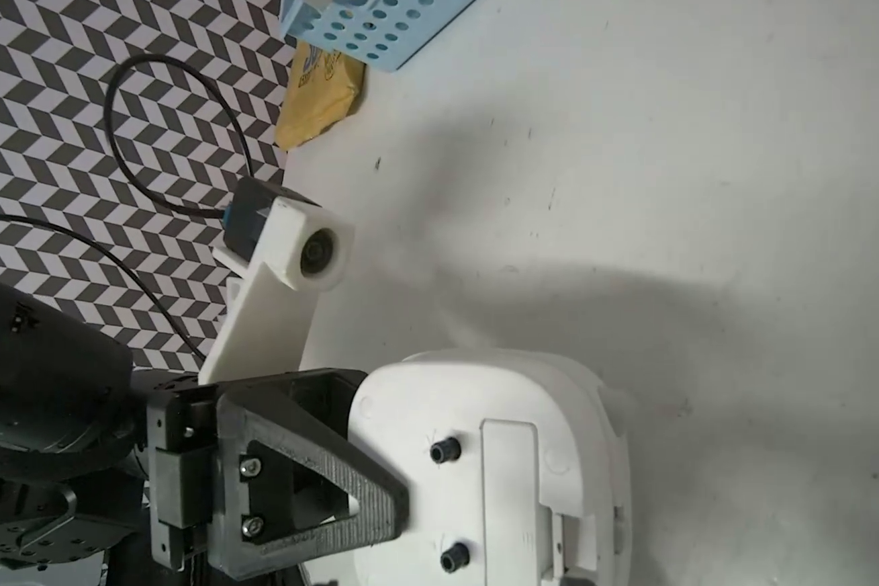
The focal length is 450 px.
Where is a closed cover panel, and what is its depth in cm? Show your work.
Position in the image: (510, 533)
Endpoints: (484, 538), (549, 536)
Size in pixels = sqrt((549 - 484)^2 + (538 - 536)^2) = 65 px
Actual size ≈ 1.6 cm
Distance = focal length * actual size / size in pixels = 450 * 1.6 / 65 = 11.1 cm
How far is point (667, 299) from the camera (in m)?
0.136
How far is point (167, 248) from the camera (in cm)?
58.6
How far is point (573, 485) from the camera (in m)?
0.106
